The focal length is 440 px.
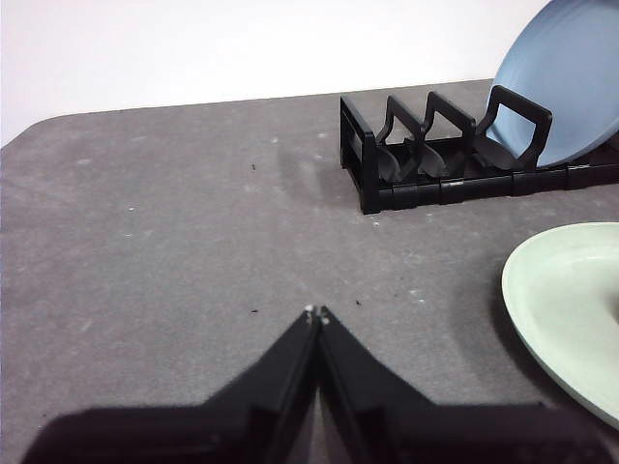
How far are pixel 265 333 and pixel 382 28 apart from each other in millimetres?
605

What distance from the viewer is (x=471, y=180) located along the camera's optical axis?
1.356 ft

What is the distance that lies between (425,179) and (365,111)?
0.896ft

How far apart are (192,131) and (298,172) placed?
21.4 centimetres

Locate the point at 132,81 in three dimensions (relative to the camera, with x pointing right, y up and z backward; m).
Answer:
(-0.296, 0.243, -0.711)

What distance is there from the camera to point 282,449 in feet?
0.253

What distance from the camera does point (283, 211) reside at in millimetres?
419

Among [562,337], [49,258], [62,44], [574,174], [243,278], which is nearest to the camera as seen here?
[562,337]

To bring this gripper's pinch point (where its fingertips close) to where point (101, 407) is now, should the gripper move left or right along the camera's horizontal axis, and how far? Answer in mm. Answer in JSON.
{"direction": "left", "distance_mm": 119}

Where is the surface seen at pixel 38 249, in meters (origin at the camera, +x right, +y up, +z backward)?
(-0.240, -0.015, -0.380)

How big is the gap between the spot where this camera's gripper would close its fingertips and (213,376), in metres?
0.150

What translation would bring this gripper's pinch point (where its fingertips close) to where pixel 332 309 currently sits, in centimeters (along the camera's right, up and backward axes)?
(1.1, -2.6, -16.8)

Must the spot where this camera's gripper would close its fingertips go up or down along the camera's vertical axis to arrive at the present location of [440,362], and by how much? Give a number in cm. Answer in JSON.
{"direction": "down", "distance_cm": 5.0}

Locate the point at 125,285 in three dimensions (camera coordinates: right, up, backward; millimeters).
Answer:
(-145, -40, -333)

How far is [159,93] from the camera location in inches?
28.54

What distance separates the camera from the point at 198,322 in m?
0.296

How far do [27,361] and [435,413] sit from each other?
0.982 ft

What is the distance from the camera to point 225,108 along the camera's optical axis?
2.321 ft

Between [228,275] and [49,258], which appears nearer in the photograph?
[228,275]

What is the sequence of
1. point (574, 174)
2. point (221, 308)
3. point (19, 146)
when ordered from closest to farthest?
point (221, 308)
point (574, 174)
point (19, 146)

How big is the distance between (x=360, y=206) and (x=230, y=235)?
12.6 cm

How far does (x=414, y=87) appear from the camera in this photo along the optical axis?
2.484ft

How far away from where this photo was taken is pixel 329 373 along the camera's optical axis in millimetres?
99

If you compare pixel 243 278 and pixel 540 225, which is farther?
pixel 540 225

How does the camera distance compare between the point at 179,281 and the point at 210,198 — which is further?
the point at 210,198

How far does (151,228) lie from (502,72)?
411 millimetres

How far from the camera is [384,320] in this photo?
0.290 m
